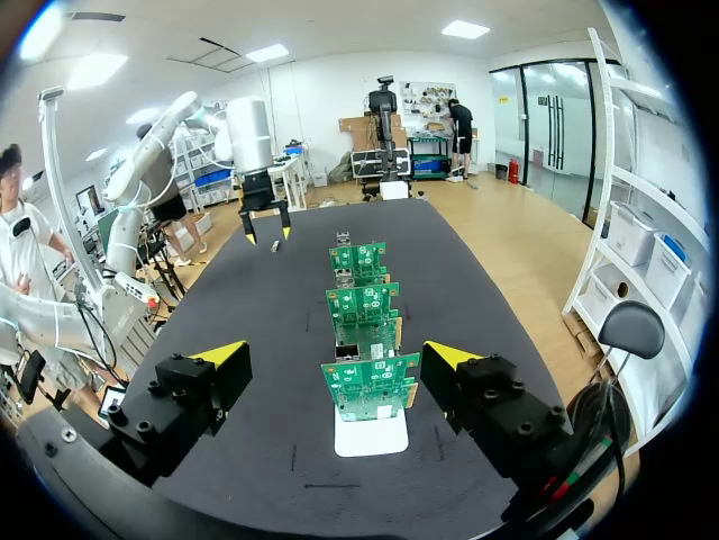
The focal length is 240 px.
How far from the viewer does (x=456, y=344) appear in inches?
11.69

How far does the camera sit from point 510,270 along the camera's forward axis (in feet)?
4.93

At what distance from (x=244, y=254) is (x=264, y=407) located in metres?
0.46

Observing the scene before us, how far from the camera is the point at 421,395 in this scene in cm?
24.4

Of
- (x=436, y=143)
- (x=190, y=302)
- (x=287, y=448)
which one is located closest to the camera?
(x=287, y=448)

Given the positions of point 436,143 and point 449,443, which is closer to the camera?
point 449,443

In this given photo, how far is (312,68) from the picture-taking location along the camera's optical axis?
2999mm

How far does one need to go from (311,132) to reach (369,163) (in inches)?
49.75

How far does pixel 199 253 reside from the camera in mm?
2504

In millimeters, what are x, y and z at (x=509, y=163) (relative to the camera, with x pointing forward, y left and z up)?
(3318, -3031, 1826)

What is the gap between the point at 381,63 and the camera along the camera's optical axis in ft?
9.74

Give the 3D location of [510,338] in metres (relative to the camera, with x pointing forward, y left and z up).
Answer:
(0.280, -0.249, -0.113)

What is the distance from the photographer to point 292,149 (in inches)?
112.63

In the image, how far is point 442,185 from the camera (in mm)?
3399

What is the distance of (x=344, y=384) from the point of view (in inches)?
6.16

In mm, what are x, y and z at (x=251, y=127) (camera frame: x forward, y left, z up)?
(446, 213, 307)

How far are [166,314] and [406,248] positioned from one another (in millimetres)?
2070

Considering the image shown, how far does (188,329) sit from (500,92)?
5390 mm

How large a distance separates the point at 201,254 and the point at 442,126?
4351 mm

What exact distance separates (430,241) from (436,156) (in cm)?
372.2

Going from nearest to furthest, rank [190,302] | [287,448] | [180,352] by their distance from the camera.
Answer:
[287,448], [180,352], [190,302]

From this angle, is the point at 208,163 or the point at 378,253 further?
the point at 208,163

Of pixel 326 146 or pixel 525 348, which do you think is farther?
pixel 326 146
